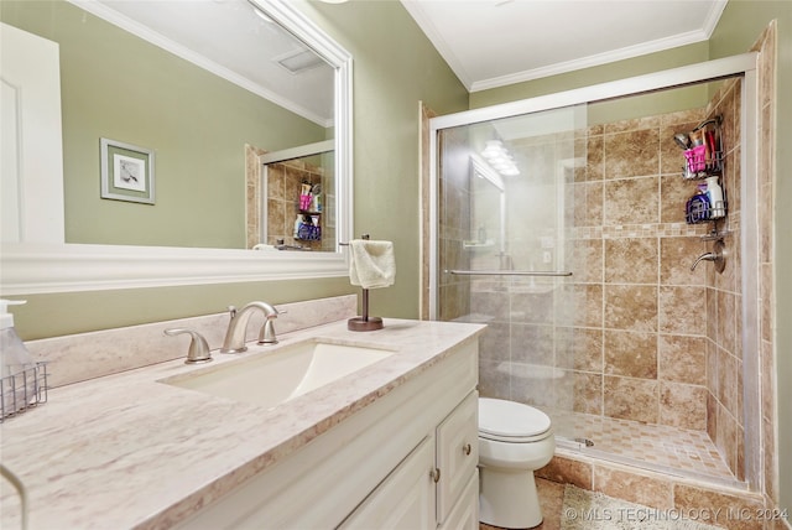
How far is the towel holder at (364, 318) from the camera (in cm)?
123.7
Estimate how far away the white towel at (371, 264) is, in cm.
128.1
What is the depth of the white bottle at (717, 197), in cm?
188.3
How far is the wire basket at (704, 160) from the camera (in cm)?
198.5
